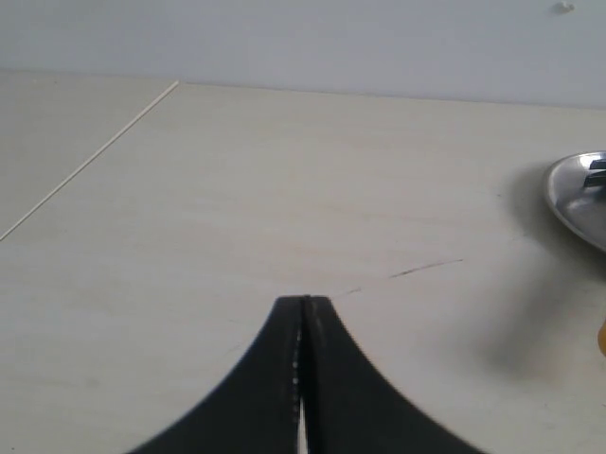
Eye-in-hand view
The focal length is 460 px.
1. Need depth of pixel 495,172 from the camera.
49.8 centimetres
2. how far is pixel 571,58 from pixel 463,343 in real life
45.0 centimetres
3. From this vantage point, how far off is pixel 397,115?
61.7 centimetres
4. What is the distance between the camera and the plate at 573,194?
45.3 centimetres
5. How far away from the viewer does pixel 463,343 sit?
32.3 centimetres
